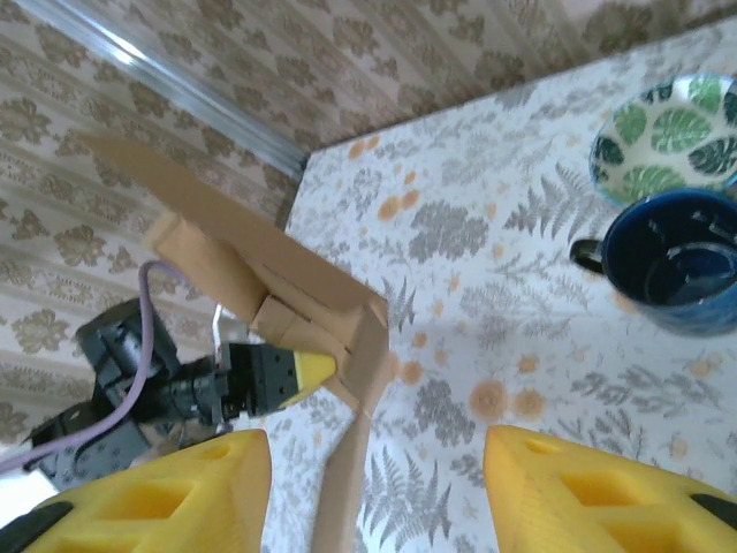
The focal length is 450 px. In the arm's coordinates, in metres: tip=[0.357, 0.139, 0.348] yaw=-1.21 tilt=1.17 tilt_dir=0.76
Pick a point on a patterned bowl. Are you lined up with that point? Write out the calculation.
Patterned bowl: pixel (668, 133)
Where the gripper would land if lowered straight down: (711, 522)
Offset right in the picture ≈ 0.085 m (as if seen from straight overhead; perspective puts the point's pixel left of the landing spot)
Offset up in the picture ≈ 0.298 m
Picture right, in the arm's axes = (cos(yaw), sin(yaw)) = (cos(-1.21), sin(-1.21)) = (0.353, -0.936)
Picture up, in the arm's axes = (-sin(yaw), cos(yaw)) = (0.936, 0.353)
Move = offset right × picture right + offset up × picture up = 0.085 × (0.353, -0.936) + 0.298 × (0.936, 0.353) = (0.309, 0.026) m
Target = tip + move = (0.357, 0.139) + (0.309, 0.026) = (0.666, 0.165) m
Length of the move = √(0.309² + 0.026²) = 0.310 m
Lined up (within 0.02 m)? 0.310 ≥ 0.02, so no
